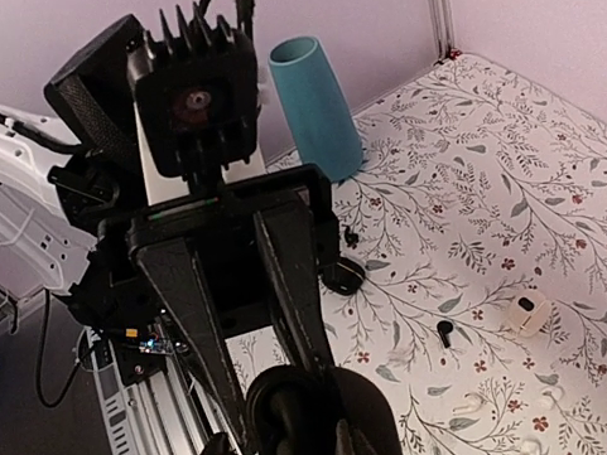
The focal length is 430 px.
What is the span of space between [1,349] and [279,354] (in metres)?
0.551

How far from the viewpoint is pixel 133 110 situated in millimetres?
195

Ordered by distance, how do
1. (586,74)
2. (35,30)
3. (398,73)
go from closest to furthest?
(35,30), (586,74), (398,73)

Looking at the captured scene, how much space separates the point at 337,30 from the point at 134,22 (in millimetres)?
582

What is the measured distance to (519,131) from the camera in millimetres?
615

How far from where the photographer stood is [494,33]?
69.7 cm

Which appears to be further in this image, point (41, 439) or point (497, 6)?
point (497, 6)

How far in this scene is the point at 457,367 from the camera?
430 mm

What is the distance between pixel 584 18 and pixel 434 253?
43.1 cm

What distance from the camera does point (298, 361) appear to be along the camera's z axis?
5.61 inches

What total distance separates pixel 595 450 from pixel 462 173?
1.349 feet

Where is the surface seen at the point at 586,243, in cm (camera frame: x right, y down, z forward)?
(35.9, 2.0, 46.6)

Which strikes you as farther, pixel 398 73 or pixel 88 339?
pixel 398 73

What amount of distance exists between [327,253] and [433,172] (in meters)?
0.464

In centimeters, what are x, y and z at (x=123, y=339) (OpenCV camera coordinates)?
(-24.7, 15.5, 54.3)

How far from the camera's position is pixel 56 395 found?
1.787 feet

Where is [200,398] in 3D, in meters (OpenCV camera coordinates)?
(-0.126, 0.212, 0.491)

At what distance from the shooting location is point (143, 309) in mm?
177

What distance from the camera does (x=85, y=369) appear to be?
56.2 centimetres

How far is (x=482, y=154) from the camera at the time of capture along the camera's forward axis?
1.995 feet

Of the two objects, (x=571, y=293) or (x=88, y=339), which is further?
(x=88, y=339)

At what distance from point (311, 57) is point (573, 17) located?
42.0cm

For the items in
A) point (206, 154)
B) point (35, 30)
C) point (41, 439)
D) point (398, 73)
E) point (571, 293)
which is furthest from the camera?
point (398, 73)
